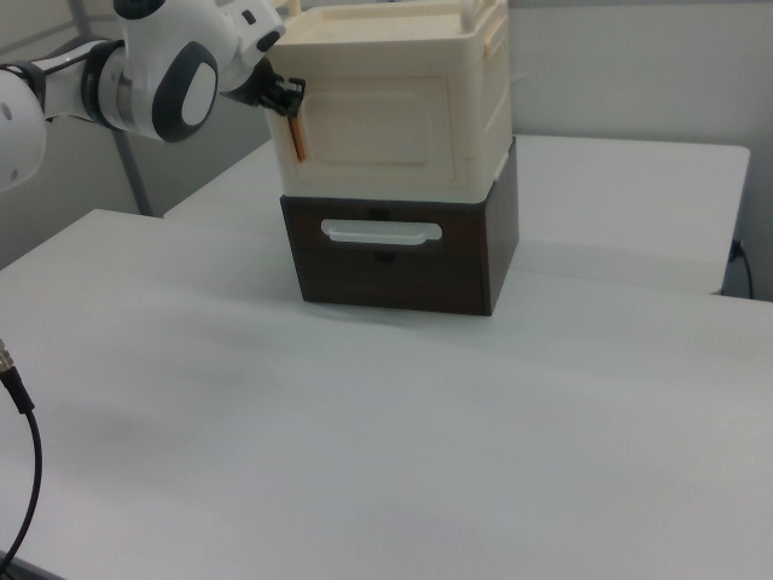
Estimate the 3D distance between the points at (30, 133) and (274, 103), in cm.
45.0
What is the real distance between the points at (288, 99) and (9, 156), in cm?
50.1
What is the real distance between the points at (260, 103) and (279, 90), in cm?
6.0
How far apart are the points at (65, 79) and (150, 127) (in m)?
0.105
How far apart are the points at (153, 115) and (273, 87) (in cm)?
23.0
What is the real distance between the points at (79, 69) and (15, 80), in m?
0.196
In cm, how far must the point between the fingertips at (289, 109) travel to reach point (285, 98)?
5.3
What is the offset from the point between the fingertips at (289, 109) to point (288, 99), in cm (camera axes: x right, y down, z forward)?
0.6, 0.0, -5.7
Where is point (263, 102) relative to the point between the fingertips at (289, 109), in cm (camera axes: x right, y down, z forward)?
-2.9, 0.4, -5.9
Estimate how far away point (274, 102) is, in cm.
103.2
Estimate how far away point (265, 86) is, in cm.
97.4
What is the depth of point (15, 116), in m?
0.618
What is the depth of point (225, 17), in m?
0.869
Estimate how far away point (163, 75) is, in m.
0.795
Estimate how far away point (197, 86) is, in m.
0.816
